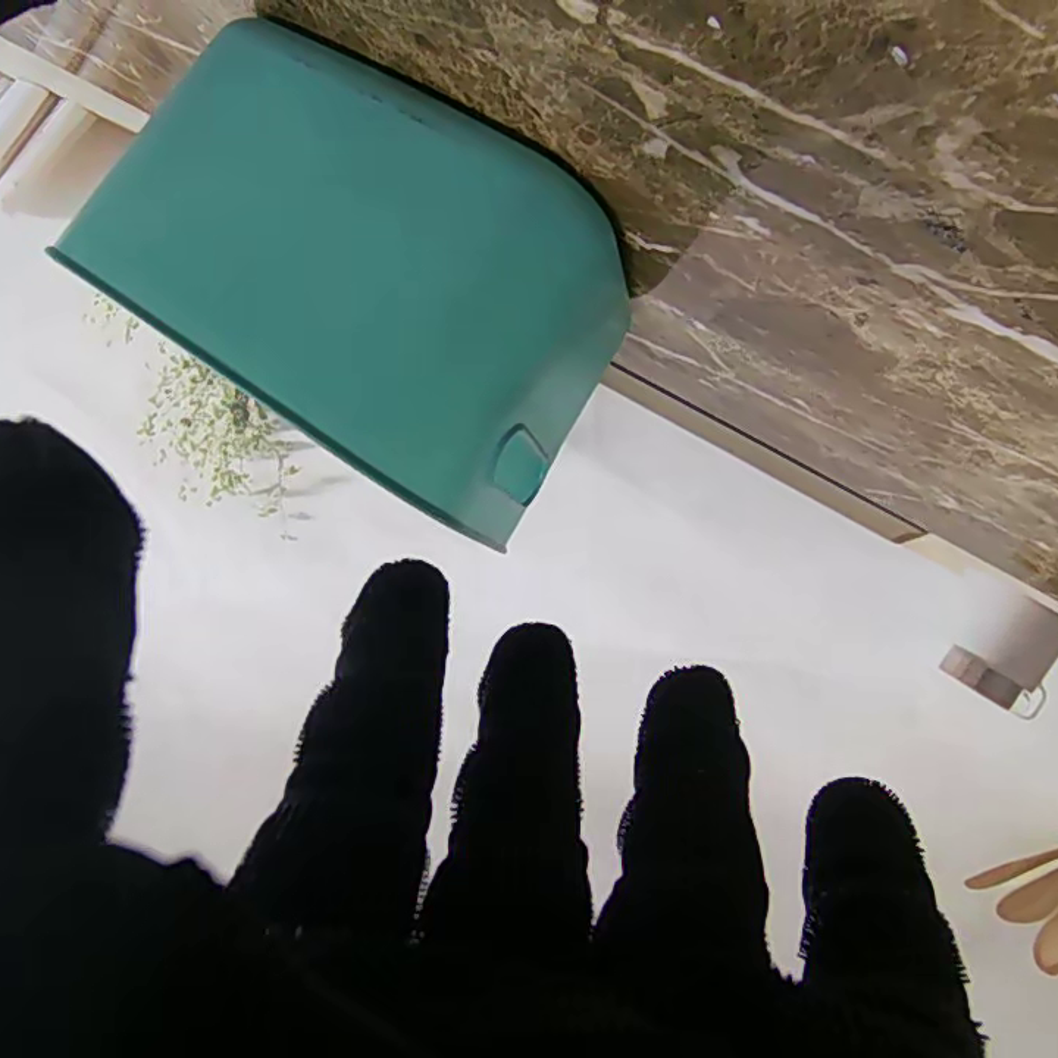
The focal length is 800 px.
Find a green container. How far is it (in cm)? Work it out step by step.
Pixel: (344, 240)
Endpoints: (271, 407), (465, 115)
Span in pixels = sqrt((465 - 271)^2 + (407 - 115)^2) = 351 px
Real span ≈ 14.5 cm
Distance from the camera = focal length * real span / span in pixels = 800 * 14.5 / 351 = 33.0 cm
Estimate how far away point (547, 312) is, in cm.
32.9
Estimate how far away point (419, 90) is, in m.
0.34
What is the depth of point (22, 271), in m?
0.86
